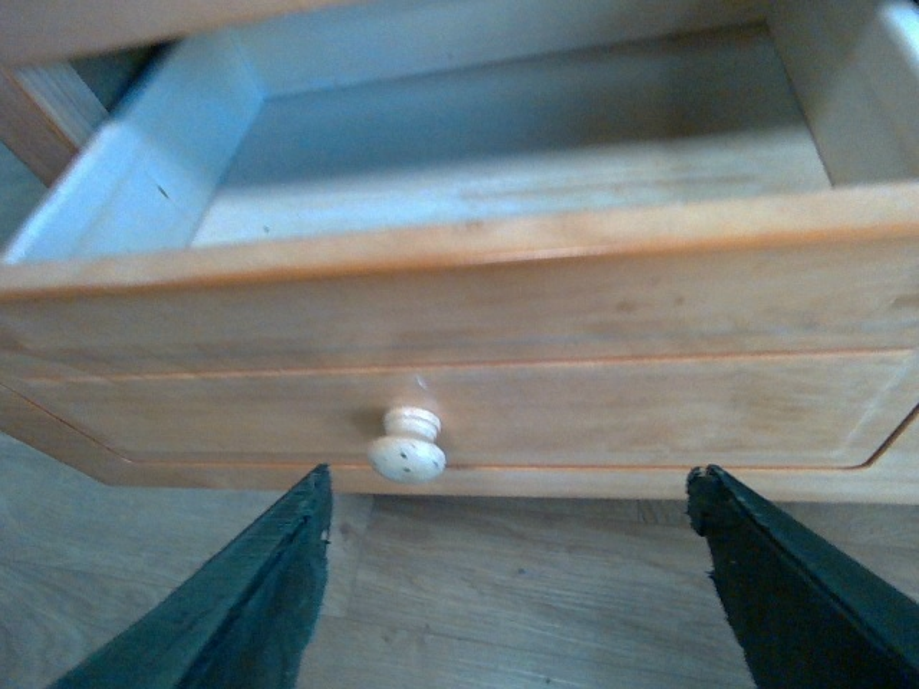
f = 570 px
The drawer at (623,221) is placed, relative to the knob, to the right in this shot.
Considering only the image's vertical axis, the way the knob lies from the drawer at (623,221) is down.
